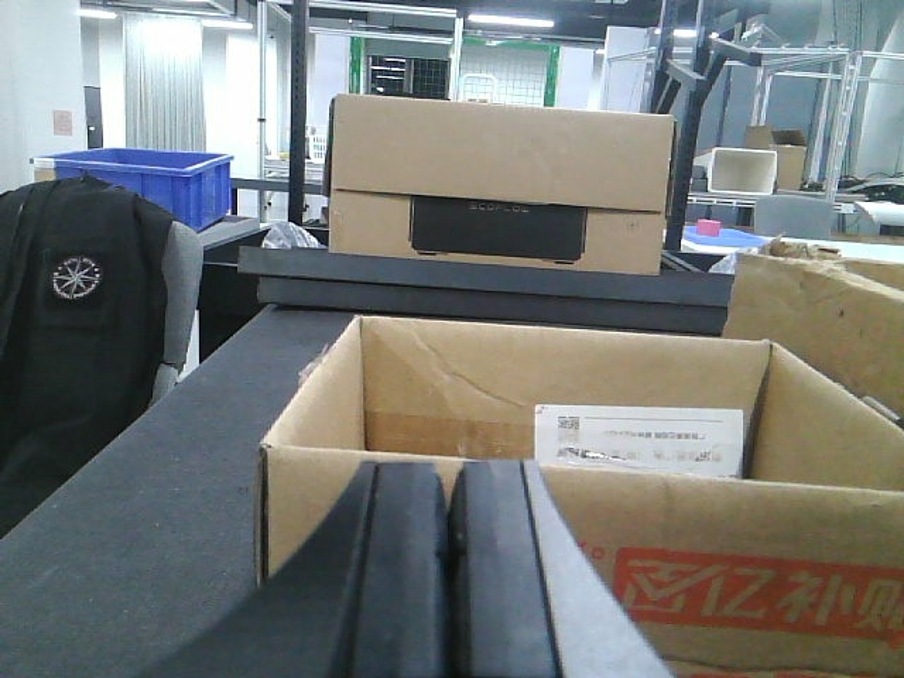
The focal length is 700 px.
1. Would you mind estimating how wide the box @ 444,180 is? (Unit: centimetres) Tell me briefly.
Measured across, the box @ 444,180 comes to 21.0 centimetres.
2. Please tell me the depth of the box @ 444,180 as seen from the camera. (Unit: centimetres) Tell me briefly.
The distance from the camera to the box @ 444,180 is 95.8 centimetres.
